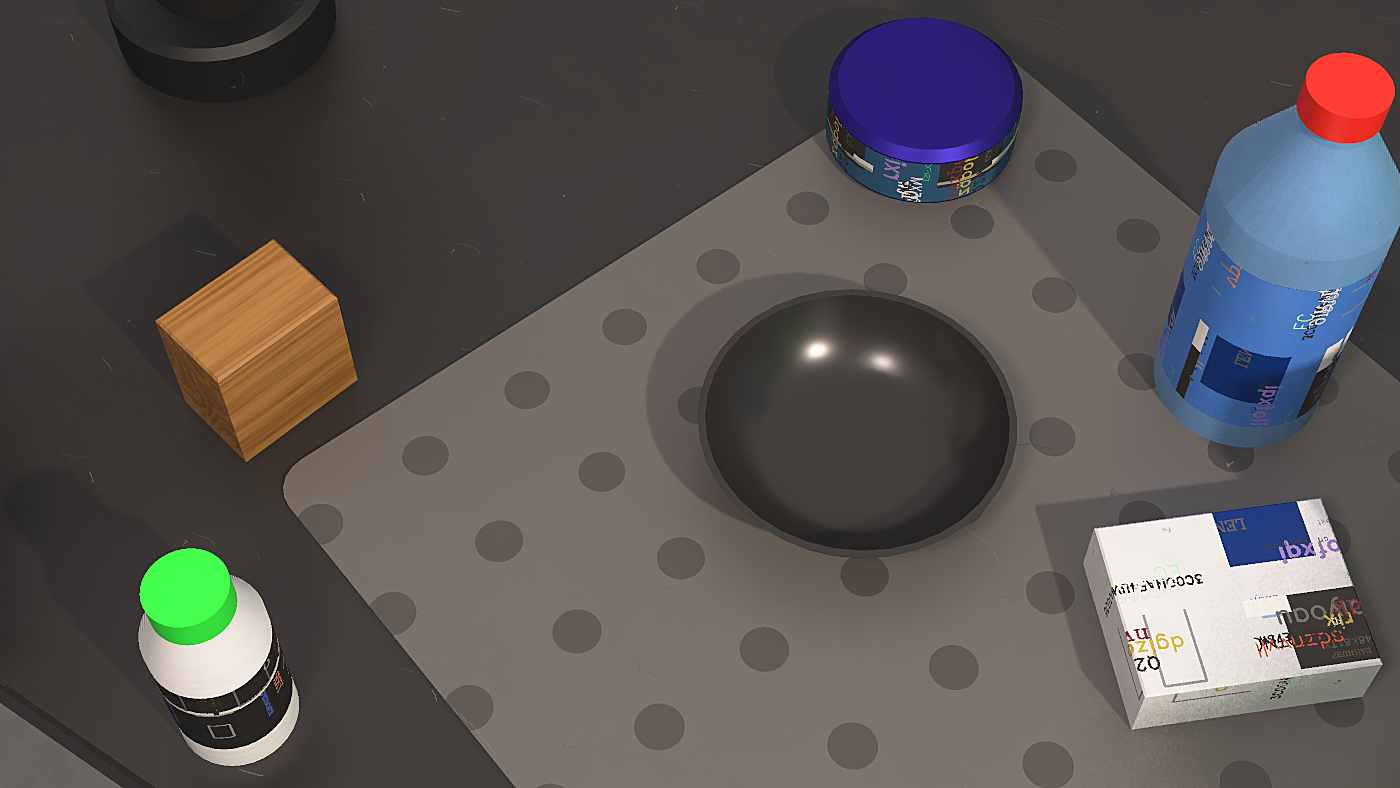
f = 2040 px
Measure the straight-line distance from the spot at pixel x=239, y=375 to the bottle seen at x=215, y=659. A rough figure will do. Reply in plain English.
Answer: It comes to 13 cm.
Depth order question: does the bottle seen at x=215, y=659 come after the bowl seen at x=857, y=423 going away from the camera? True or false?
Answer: false
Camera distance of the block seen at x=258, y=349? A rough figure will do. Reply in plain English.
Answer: Approximately 78 cm.
